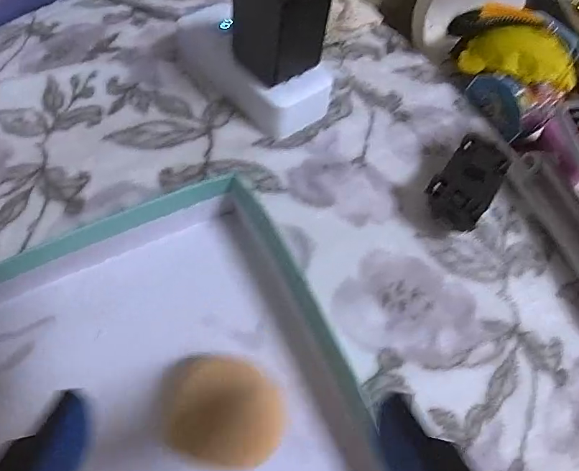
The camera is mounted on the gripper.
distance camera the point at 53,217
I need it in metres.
It's 0.225 metres away.

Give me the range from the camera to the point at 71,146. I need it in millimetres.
The depth is 250 millimetres.

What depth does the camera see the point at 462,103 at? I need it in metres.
Close to 0.307 metres.

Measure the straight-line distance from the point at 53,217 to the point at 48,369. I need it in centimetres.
Roughly 8.9 centimetres.

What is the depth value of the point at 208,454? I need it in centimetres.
Around 16.0 centimetres.

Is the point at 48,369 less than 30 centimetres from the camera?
Yes.

